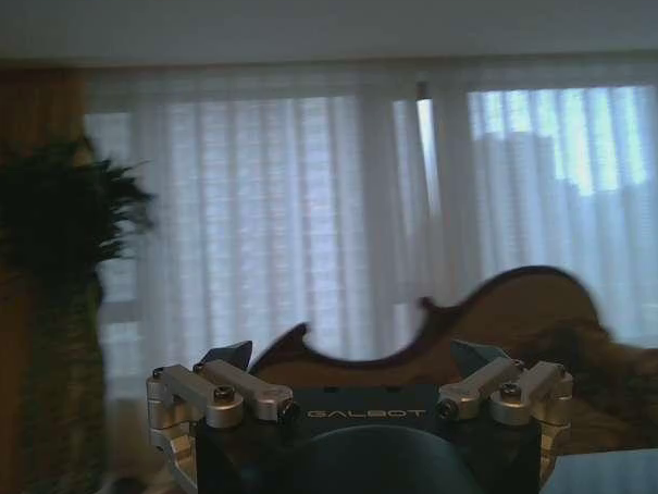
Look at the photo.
Q1. Guess how far the spot at <580, 208> is from the lens. No need to be exact. Tell me briefly.
A1. About 261 centimeters.

Q2. distance from camera to the spot at <23, 112>? No need to be exact. Tell me briefly.
A2. Somewhere near 226 centimeters.

Q3. What is the true 3D distance from the spot at <450, 35> to the spot at <275, 217>? No need to be exact. Tell me briefly.
A3. Estimated: 133 centimeters.

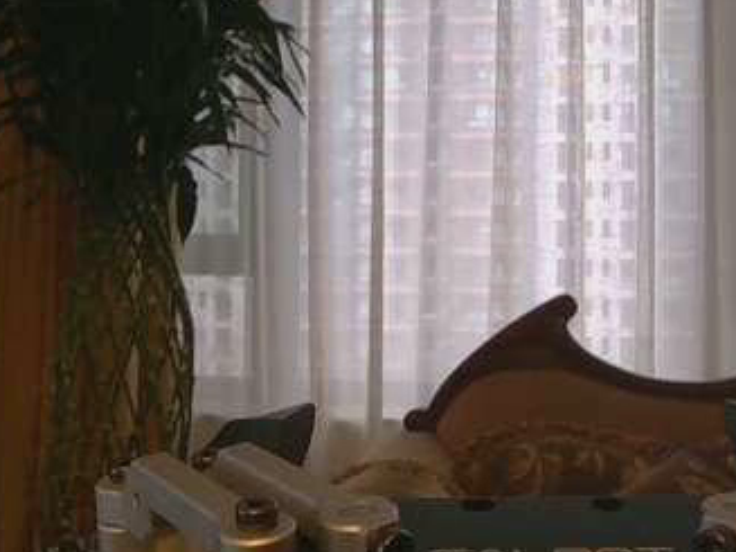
Q4. Guess how far the plant at <124, 183> is from the lens. No need to be exact. Tell me briefly.
A4. About 192 centimeters.

Q5. distance from camera to the spot at <37, 276>? No need to be exact. Tell me briefly.
A5. Somewhere near 265 centimeters.

Q6. What is the true 3D distance from the spot at <446, 453> to the spot at <374, 154>? No need to be exact. Tell me briefly.
A6. Estimated: 105 centimeters.

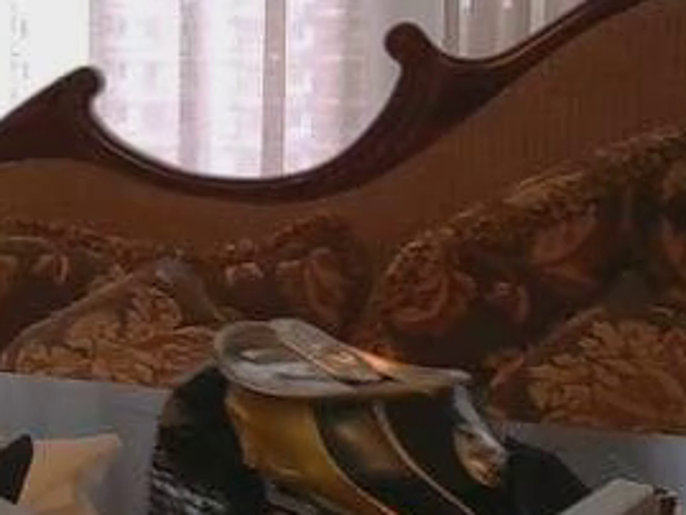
Q7. Guess how far the spot at <54, 26> is from the lens. No need to be exact. Tell me briefly.
A7. About 226 centimeters.

Q8. distance from camera to the spot at <661, 31>? No need to be exact. Tell me briefly.
A8. Somewhere near 154 centimeters.

Q9. What is the true 3D distance from the spot at <661, 31> to the spot at <661, 345>? No need to be exact. Tell me briefly.
A9. Estimated: 54 centimeters.

